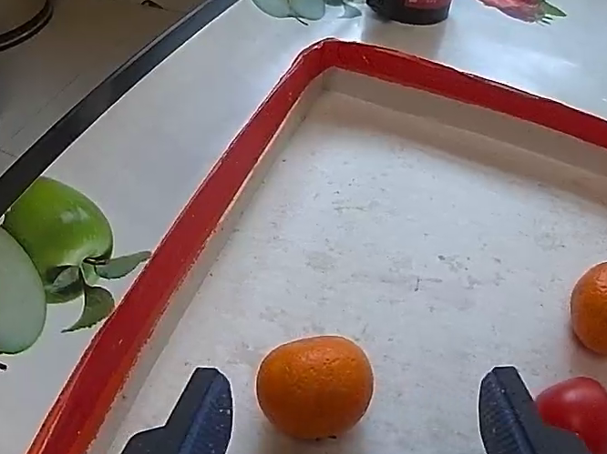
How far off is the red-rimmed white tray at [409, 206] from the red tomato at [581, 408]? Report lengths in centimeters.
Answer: Somewhere around 11.6 centimetres.
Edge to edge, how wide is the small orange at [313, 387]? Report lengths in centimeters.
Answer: Probably around 3.5 centimetres.
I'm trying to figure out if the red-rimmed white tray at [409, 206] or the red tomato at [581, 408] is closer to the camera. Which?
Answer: The red tomato is the nearer one.
